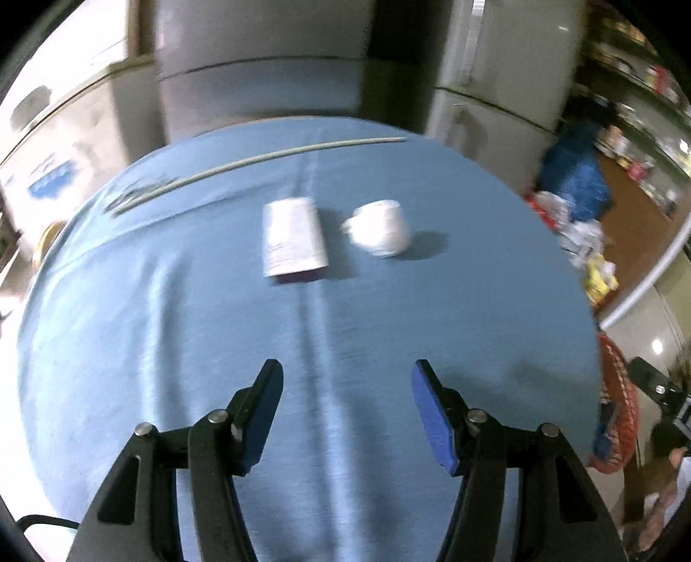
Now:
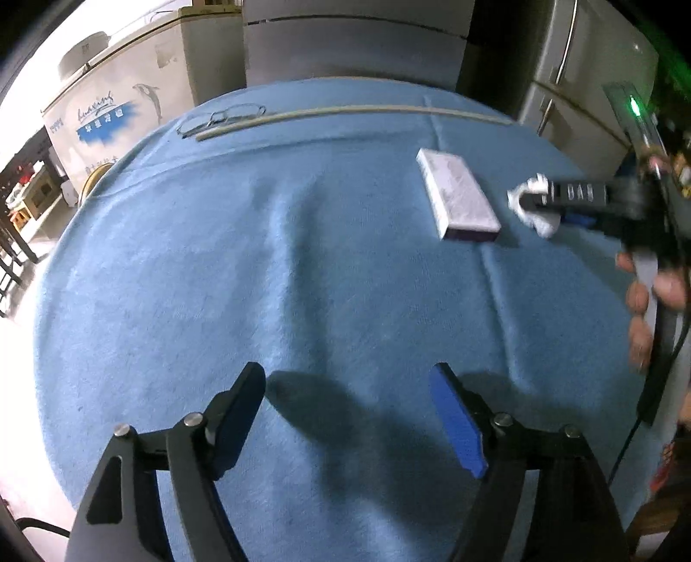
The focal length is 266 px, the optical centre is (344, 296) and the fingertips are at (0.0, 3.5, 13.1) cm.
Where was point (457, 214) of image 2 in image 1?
[281, 262]
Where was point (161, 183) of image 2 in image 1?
[87, 262]
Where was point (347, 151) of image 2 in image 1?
[215, 216]
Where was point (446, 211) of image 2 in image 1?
[270, 262]
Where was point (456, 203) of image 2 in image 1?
[283, 252]
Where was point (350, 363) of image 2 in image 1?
[191, 396]
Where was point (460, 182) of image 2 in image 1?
[297, 228]
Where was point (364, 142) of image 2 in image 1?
[233, 202]
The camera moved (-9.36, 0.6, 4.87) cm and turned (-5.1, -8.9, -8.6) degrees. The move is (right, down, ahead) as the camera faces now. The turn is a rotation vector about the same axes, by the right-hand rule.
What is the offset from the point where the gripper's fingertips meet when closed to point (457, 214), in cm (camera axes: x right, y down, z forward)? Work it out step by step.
In image 1: (281, 262)
Lens distortion: too large to triangulate
Estimated depth: about 17.4 cm
Right of the camera: about 8.1 cm
Down from the camera: about -5.9 cm
Offset = (right, down, depth) - fingertips = (8.1, -5.9, 17.4) - (0.0, 3.5, 13.1) = (8.1, -9.4, 4.3) cm
Between the fingers? no
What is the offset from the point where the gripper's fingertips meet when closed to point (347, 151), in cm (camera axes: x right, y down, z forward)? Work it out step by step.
In image 1: (215, 216)
Lens distortion: too large to triangulate
Estimated depth: about 23.7 cm
Right of the camera: about 0.2 cm
Down from the camera: about -14.4 cm
Offset = (right, down, depth) - fingertips = (0.2, -14.4, 23.7) - (0.0, 3.5, 13.1) = (0.2, -17.9, 10.6) cm
Between the fingers? no
